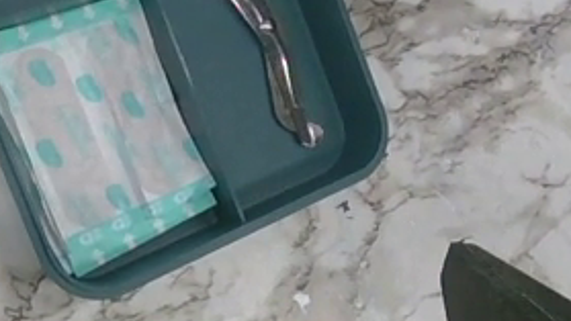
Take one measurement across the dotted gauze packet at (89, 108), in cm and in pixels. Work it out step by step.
Actual size ≈ 9.5 cm
Edge pixels: (51, 16), (144, 241)
Apparent size = √((144 − 51)² + (241 − 16)²) = 243 px
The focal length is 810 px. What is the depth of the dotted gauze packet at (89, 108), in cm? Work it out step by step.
Distance from the camera = focal length × actual size ÷ apparent size = 810 × 9.5 ÷ 243 = 31.7 cm
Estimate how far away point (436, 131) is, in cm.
39.1
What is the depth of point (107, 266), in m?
0.32
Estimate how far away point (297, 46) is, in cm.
36.1
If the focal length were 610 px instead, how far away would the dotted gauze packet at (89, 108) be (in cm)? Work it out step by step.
Distance from the camera = focal length × actual size ÷ apparent size = 610 × 9.5 ÷ 243 = 23.8 cm
